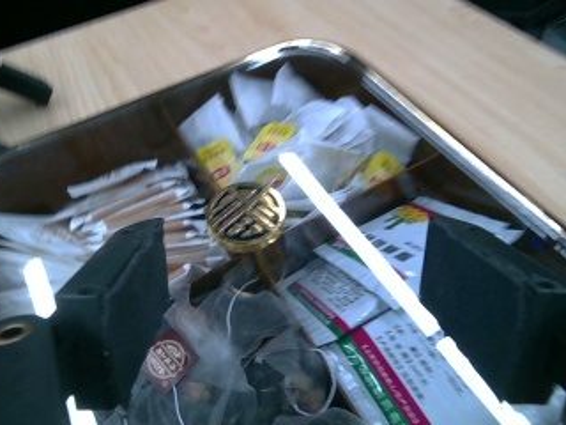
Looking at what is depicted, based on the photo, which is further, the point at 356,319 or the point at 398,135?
the point at 398,135

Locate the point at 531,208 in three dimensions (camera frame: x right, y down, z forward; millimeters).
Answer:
(118, -2, 189)

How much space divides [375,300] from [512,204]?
0.086 metres

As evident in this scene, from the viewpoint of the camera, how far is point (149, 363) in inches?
5.97

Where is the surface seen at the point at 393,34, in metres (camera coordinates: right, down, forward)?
(0.108, -0.174, 0.381)

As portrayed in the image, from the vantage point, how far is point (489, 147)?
0.971 ft

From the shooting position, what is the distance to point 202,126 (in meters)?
0.249

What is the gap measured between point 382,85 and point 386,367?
16.7cm

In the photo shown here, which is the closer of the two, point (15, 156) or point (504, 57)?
point (15, 156)

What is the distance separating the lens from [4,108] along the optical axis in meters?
0.327

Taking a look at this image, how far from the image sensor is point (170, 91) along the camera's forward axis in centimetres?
24.2

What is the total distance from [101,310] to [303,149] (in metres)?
0.169

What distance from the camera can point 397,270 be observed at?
18.0 centimetres

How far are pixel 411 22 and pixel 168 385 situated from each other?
0.399 metres

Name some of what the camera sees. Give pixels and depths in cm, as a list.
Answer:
- round gold knob [243,216]: 16.0 cm

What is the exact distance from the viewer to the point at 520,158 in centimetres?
29.0

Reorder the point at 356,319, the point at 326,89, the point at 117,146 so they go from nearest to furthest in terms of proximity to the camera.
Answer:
the point at 356,319 < the point at 117,146 < the point at 326,89

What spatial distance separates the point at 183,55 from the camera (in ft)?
1.202
